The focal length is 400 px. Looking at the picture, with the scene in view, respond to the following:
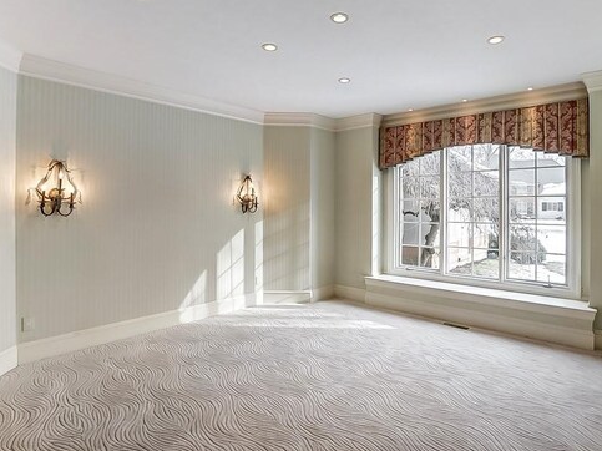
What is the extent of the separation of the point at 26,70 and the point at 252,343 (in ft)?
10.6

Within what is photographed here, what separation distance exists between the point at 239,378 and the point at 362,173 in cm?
354

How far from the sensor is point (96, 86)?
402cm

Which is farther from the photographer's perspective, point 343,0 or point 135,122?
point 135,122

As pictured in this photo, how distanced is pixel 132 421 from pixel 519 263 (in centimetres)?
432

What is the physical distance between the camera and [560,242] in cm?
438

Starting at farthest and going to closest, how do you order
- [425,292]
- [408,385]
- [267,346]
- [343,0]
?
[425,292] > [267,346] > [408,385] > [343,0]

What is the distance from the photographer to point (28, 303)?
363cm

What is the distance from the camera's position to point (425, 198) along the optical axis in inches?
220

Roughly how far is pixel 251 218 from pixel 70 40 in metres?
2.90

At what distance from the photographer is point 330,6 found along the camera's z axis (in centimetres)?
260

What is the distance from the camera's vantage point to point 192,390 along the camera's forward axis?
306 cm

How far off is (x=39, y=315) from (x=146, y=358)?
1030mm

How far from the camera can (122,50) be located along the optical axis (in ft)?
11.2

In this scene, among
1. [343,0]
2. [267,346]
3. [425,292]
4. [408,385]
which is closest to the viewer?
[343,0]

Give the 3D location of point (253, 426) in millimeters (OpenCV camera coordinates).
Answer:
(-296, 1271, 2541)

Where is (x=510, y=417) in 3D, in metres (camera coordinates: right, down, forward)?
(1.38, 1.27, 2.60)

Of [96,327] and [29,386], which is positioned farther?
[96,327]

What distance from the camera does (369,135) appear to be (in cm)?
575

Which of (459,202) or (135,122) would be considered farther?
(459,202)

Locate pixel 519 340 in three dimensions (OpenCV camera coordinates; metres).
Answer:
(2.28, 1.20, 4.11)

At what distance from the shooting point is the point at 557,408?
2.72 m

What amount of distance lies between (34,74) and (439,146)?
4.49 m
